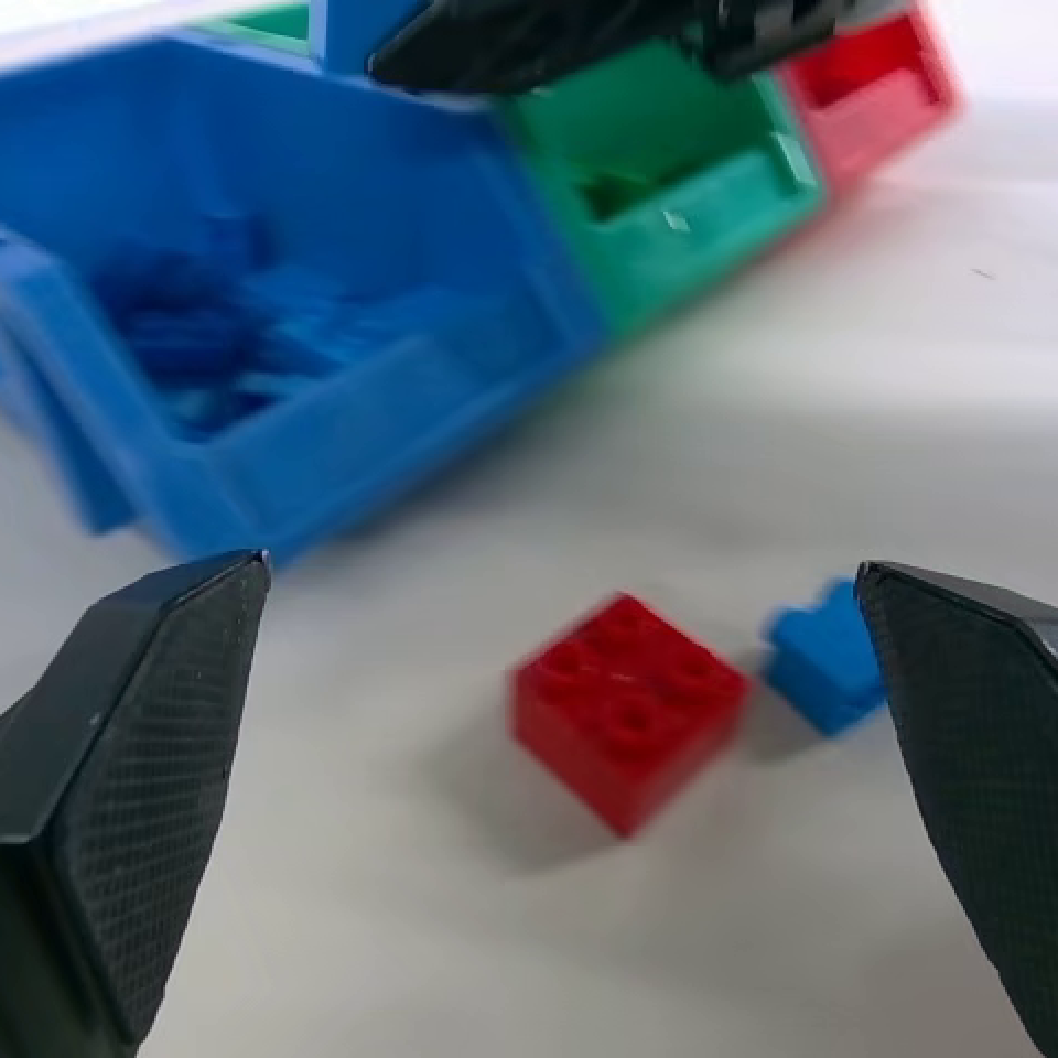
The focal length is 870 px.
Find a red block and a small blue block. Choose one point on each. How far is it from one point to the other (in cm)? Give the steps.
Red block: pixel (624, 706), depth ≈ 15.1 cm
Small blue block: pixel (825, 671), depth ≈ 16.4 cm
Difference in the image plane ≈ 4.0 cm
Depth difference = 16.4 - 15.1 = 1.3 cm
Straight-line distance = √(difference in the image plane² + depth difference²) = √(4.0² + 1.3²) = 4.2 cm
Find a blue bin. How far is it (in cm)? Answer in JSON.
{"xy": [252, 281], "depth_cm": 28.5}
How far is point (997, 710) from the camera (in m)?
0.075
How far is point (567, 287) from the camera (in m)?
0.219
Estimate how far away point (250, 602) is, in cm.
9.5
